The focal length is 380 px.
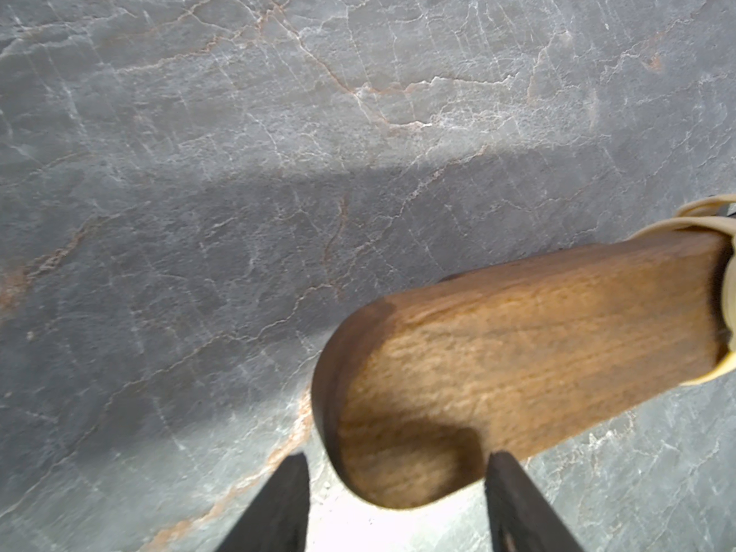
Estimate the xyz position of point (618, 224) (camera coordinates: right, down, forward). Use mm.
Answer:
(160, -31, 228)

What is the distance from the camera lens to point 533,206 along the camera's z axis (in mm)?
210

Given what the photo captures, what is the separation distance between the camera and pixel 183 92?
0.161m

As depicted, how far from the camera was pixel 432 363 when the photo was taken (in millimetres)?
87

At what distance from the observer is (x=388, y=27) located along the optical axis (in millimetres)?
192

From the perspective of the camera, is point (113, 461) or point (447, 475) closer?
point (447, 475)

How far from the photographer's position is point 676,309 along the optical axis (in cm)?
11.8

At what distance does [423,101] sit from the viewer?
19.4cm

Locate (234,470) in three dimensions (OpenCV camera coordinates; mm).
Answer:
(-52, 72, 155)

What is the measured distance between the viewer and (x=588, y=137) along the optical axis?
0.227 m

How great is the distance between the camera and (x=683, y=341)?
121 mm

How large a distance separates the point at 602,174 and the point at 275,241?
0.204m

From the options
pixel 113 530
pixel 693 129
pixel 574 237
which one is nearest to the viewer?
pixel 113 530

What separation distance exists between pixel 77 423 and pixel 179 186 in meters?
0.089

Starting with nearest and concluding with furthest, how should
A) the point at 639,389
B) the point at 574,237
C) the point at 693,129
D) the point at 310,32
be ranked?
the point at 639,389 < the point at 310,32 < the point at 574,237 < the point at 693,129

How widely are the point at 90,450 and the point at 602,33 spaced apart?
347 mm

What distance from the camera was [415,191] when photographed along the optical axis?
0.617 ft

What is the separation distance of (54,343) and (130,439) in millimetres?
42

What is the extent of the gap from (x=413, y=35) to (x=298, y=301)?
14.5 centimetres

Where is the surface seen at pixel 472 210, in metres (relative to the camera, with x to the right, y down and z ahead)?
(0.056, -0.033, 0.197)

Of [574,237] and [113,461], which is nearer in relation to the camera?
[113,461]

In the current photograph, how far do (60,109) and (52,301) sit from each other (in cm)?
6.8
